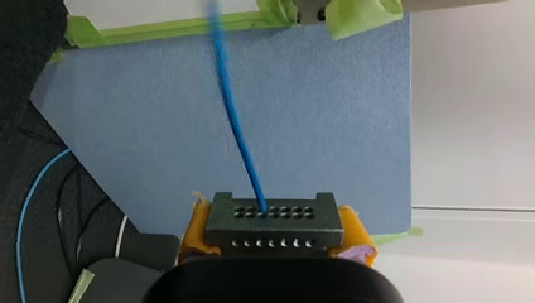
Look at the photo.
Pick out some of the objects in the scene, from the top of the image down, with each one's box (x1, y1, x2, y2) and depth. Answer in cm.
1. green tape: [101, 11, 289, 44], 43.5 cm
2. green tape: [66, 15, 109, 48], 51.8 cm
3. green tape: [48, 48, 63, 63], 56.5 cm
4. green tape: [371, 227, 424, 246], 78.2 cm
5. green tape: [68, 269, 95, 303], 83.6 cm

